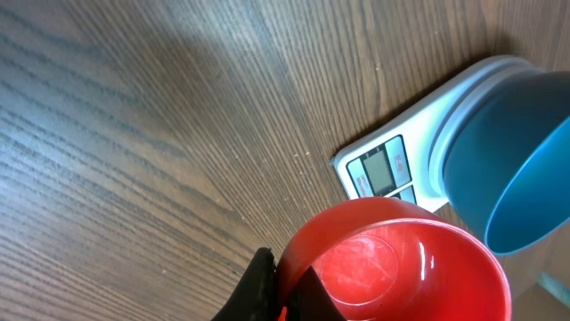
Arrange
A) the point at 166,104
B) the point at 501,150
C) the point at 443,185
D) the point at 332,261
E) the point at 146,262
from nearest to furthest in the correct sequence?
the point at 332,261 < the point at 166,104 < the point at 501,150 < the point at 146,262 < the point at 443,185

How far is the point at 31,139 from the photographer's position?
16.2 cm

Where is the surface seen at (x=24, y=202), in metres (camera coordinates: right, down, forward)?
(-0.163, 0.026, 0.178)

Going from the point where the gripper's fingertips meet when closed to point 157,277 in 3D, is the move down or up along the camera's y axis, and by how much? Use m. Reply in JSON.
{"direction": "down", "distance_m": 0.069}

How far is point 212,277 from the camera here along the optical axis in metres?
0.281

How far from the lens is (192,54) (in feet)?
0.567

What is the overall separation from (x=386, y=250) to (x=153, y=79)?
0.511 feet

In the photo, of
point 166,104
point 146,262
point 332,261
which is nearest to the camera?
point 332,261

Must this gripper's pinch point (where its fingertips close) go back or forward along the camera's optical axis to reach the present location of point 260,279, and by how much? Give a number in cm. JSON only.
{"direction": "back", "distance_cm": 2.5}

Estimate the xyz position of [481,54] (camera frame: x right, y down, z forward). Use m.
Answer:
(0.182, -0.100, 0.268)

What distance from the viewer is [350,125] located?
0.820ft

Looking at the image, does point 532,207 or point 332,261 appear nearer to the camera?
point 332,261

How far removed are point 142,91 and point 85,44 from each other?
3.5 centimetres

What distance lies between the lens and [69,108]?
16.2 centimetres

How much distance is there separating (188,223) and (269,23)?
16.3 cm

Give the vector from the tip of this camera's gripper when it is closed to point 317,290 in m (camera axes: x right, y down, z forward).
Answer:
(0.008, -0.004, -0.030)

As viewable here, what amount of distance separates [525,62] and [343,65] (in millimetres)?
181

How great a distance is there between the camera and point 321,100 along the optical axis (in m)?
0.225

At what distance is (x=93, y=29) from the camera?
5.83 inches

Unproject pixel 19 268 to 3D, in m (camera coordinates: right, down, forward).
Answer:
(-0.186, 0.075, 0.199)

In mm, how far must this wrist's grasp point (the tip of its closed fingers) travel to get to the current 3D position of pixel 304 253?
22

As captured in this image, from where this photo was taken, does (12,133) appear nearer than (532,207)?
Yes

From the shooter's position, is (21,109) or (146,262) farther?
(146,262)

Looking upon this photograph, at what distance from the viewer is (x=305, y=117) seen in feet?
0.746

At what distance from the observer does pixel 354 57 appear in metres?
0.217

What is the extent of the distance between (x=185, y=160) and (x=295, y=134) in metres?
0.086

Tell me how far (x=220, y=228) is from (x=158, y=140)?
0.324 feet
